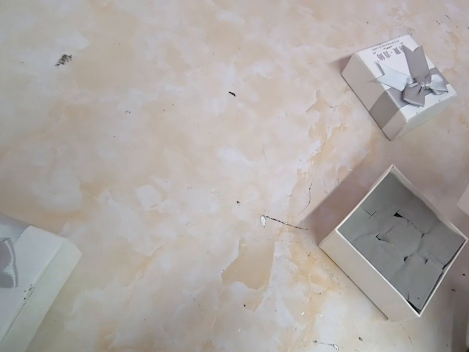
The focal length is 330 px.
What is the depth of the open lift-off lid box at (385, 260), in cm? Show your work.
Actual span ≈ 7.7 cm
Edge pixels: (359, 287), (434, 211)
Span in the image = √((434 - 359)² + (287 - 211)²) = 107 px
Distance = focal length × actual span / span in the image = 330 × 7.7 / 107 = 23.7 cm
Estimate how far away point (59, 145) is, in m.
0.216
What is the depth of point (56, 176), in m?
0.208
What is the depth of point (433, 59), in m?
0.356
